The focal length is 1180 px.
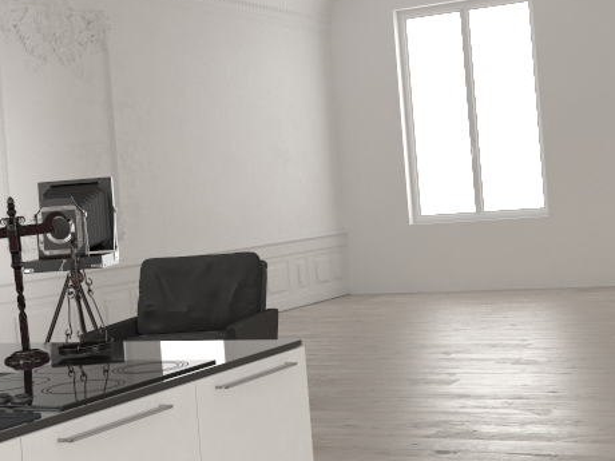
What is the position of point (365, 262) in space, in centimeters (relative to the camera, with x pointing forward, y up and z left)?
(1470, -40, -72)

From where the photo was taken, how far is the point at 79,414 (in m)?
2.59

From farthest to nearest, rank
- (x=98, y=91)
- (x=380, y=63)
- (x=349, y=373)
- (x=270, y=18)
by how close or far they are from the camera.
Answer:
(x=380, y=63) → (x=270, y=18) → (x=98, y=91) → (x=349, y=373)

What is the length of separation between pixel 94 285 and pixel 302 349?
23.6 ft

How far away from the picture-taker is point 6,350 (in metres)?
3.79

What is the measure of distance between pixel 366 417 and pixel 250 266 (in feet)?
4.34

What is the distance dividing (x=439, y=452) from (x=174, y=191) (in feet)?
20.6

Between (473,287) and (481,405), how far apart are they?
23.7ft

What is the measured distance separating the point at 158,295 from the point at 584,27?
7.43m

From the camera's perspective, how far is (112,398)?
2.70 meters

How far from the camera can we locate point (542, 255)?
13.6 metres

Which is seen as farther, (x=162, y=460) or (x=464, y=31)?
(x=464, y=31)

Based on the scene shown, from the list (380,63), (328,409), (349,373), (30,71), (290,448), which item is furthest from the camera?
(380,63)

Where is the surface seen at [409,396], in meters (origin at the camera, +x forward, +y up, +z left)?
(7.39, -1.03, -0.64)

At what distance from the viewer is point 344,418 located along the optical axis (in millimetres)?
6834

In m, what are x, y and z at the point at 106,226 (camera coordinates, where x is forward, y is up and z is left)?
(8.01, 0.03, 1.36)

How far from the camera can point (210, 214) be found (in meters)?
12.2

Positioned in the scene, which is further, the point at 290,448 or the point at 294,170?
the point at 294,170

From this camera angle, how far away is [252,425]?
3200mm

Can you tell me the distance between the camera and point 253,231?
12.9 metres

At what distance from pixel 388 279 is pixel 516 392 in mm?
7353

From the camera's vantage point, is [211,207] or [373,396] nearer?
[373,396]

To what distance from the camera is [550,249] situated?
13.6m
